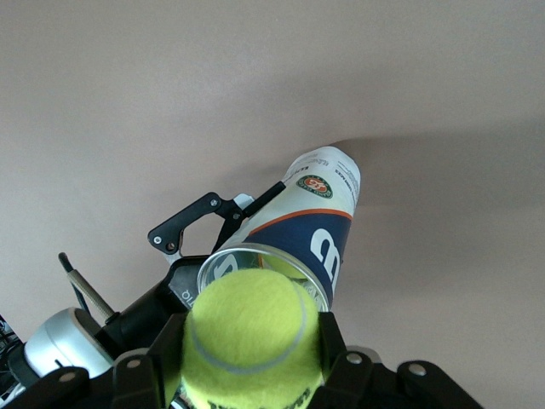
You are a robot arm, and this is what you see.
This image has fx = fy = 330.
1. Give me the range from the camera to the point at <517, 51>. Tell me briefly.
Roughly 0.248 m from the viewpoint.
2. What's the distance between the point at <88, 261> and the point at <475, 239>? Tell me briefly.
roughly 0.678 m
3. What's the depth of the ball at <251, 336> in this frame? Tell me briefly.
0.125 m or so.
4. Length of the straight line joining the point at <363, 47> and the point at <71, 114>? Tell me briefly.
They're about 0.426 m apart.
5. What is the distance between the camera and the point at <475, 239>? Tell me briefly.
That's 0.326 m.
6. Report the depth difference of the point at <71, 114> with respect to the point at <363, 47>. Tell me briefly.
By about 0.196 m.
